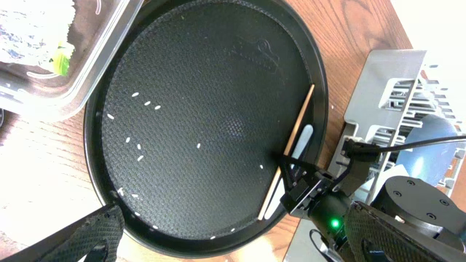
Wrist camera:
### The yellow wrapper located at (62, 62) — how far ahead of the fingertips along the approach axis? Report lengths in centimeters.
11.9

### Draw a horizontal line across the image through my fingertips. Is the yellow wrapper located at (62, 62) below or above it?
above

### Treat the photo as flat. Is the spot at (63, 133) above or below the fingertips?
above

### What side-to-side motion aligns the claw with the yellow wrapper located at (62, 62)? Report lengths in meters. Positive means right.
-0.135

